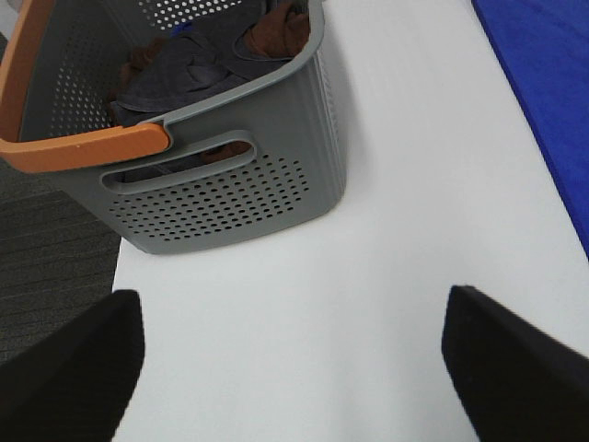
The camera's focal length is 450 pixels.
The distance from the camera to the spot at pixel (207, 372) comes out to 40cm.
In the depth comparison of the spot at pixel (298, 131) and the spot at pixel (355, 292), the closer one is the spot at pixel (298, 131).
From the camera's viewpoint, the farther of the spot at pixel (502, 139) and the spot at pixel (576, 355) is the spot at pixel (502, 139).
